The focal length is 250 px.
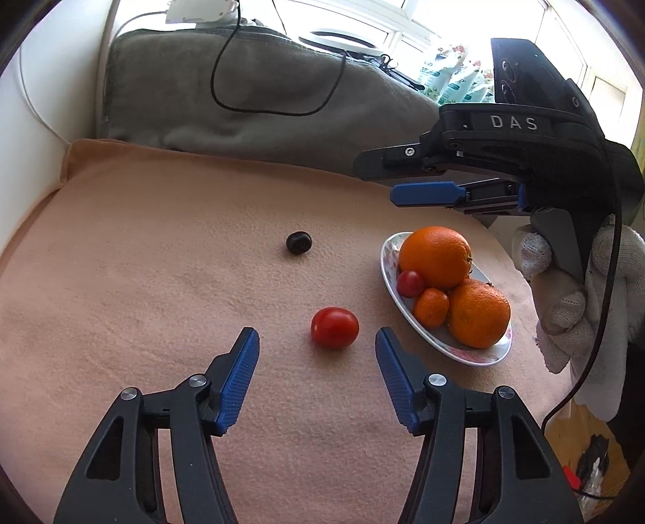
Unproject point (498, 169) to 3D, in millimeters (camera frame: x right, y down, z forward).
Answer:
(89, -49, 92)

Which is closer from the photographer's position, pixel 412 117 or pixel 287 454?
pixel 287 454

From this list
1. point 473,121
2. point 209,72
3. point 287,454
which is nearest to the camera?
point 473,121

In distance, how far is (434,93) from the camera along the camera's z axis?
425mm

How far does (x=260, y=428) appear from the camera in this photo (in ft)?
0.388

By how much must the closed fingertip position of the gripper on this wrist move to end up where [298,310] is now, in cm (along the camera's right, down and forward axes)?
(-1.5, -0.1, 6.1)

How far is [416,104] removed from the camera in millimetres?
290

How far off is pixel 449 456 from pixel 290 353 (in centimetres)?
13.1

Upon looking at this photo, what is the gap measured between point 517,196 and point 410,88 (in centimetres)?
27.9

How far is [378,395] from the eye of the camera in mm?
155

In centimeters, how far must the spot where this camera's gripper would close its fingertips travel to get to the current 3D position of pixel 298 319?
5.7

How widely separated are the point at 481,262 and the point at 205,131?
19.14 inches

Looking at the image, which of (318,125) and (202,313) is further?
(318,125)

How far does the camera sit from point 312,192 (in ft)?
1.069

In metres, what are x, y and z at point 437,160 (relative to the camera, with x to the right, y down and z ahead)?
(0.058, -0.053, 0.103)

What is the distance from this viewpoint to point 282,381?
5.69 inches

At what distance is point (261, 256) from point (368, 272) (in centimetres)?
10.8

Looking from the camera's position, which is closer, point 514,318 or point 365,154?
point 365,154

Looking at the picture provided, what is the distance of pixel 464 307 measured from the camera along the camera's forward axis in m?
0.189

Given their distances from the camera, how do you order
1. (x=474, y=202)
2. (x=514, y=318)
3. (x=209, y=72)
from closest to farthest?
(x=474, y=202) < (x=209, y=72) < (x=514, y=318)

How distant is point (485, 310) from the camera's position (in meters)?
0.176

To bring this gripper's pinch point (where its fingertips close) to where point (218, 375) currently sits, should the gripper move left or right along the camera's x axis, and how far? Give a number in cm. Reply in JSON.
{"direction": "left", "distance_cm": 3.5}

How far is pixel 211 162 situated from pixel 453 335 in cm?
35.9

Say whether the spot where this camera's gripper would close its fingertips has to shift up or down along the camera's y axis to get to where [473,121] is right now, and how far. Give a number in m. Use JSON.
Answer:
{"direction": "up", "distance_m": 0.094}

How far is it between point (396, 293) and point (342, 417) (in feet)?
0.363

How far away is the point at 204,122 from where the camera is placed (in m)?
0.270

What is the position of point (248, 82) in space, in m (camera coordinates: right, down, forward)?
(-0.086, -0.230, 0.236)
